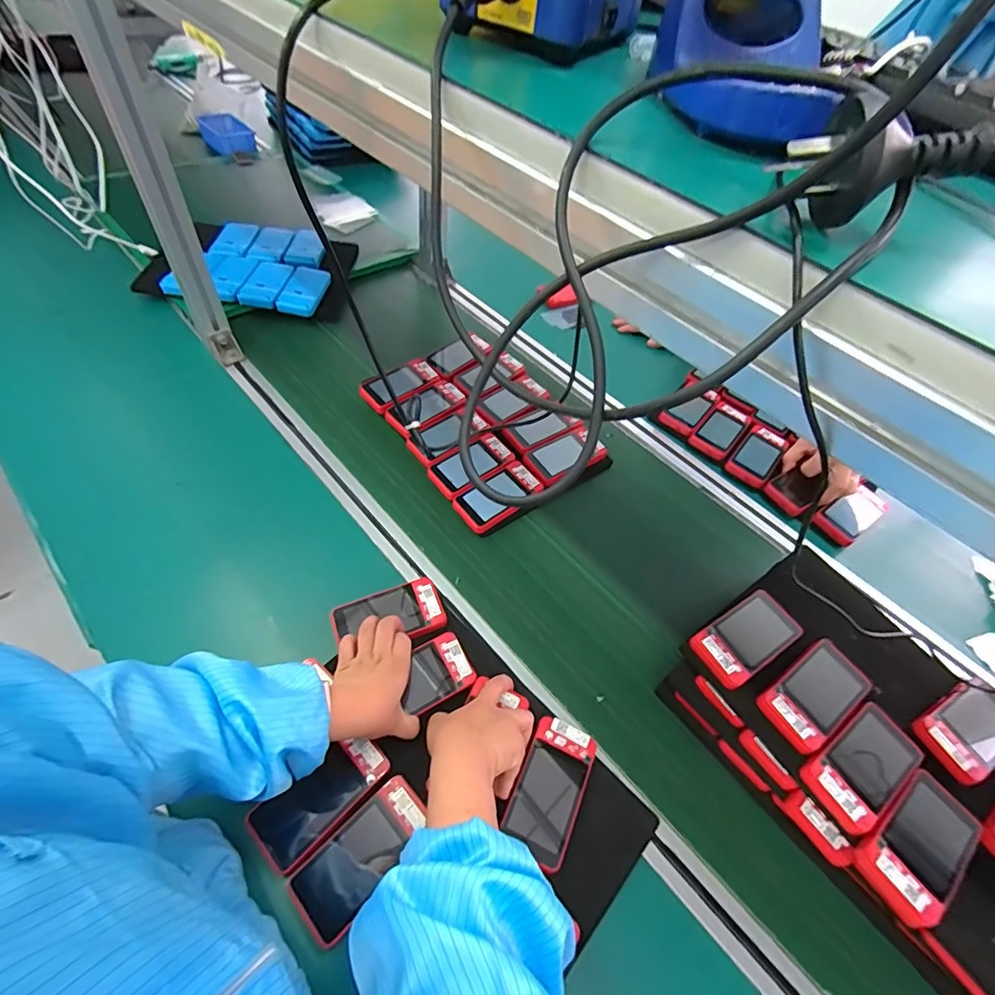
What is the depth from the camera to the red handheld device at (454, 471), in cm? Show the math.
Opposite edges: (435, 486), (504, 444)
Real size parallel to the image plane ~ 11.8 cm
Size in the image = sqrt((504 - 435)**2 + (486 - 444)**2) = 81 px
Focal length ~ 490 px
Distance from the camera = focal length * real size / size in the image = 490 * 11.8 / 81 = 71.4 cm
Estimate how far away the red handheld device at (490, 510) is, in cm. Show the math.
Opposite edges: (464, 522), (534, 475)
Real size parallel to the image plane ~ 11.9 cm
Size in the image = sqrt((534 - 464)**2 + (522 - 475)**2) = 84 px
Distance from the camera = focal length * real size / size in the image = 490 * 11.9 / 84 = 69.4 cm
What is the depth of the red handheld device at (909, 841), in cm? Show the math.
Opposite edges: (963, 805), (884, 904)
Real size parallel to the image plane ~ 11.1 cm
Size in the image = sqrt((963 - 884)**2 + (904 - 805)**2) = 127 px
Distance from the camera = focal length * real size / size in the image = 490 * 11.1 / 127 = 42.8 cm
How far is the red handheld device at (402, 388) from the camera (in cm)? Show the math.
Opposite edges: (366, 402), (427, 363)
Real size parallel to the image plane ~ 11.9 cm
Size in the image = sqrt((427 - 366)**2 + (402 - 363)**2) = 72 px
Distance from the camera = focal length * real size / size in the image = 490 * 11.9 / 72 = 81.0 cm
